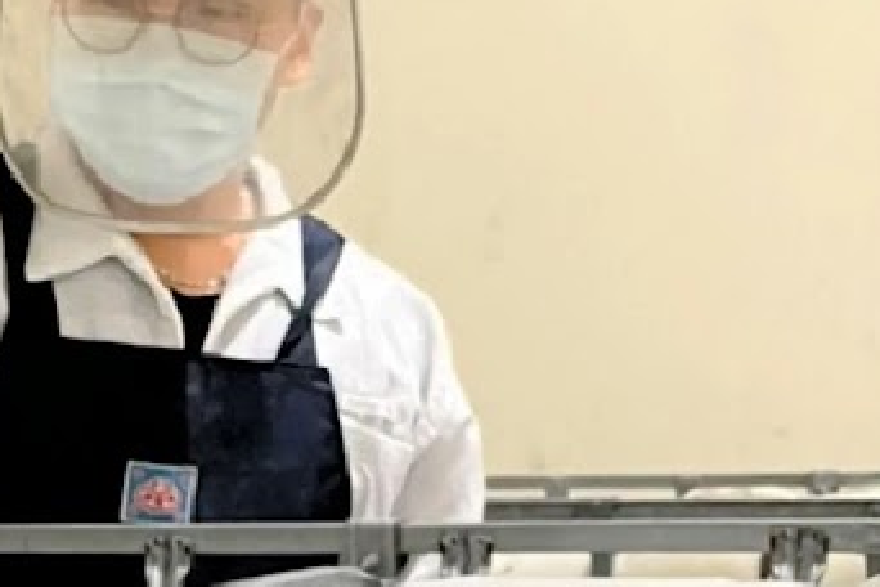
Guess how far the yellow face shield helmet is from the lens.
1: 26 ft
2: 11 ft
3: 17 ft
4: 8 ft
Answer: 4
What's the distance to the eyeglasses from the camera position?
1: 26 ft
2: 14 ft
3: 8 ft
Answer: 3
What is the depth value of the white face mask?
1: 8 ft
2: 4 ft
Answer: 1
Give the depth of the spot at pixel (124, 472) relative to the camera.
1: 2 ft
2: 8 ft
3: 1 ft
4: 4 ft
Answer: 2
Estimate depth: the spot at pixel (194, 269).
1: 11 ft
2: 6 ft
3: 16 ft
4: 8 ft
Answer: 4
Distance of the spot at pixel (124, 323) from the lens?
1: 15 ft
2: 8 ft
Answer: 2
